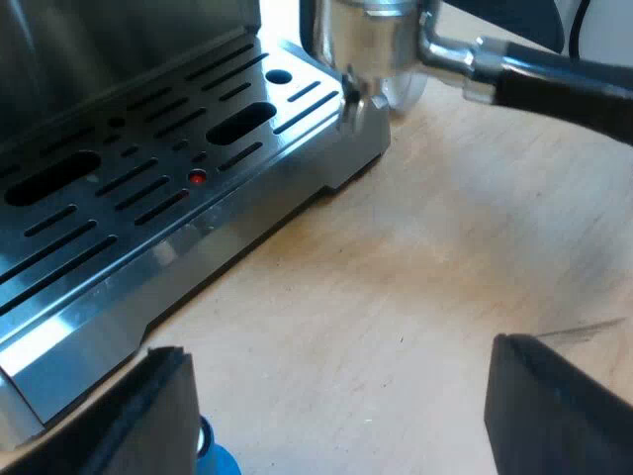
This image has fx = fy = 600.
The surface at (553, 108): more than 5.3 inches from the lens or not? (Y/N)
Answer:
Y
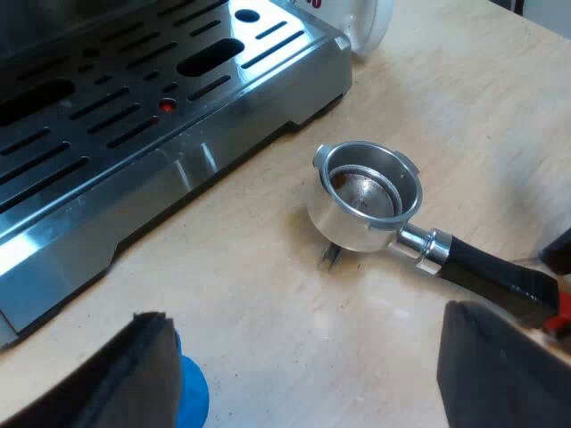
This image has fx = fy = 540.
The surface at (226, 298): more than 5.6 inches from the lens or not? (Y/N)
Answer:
Y
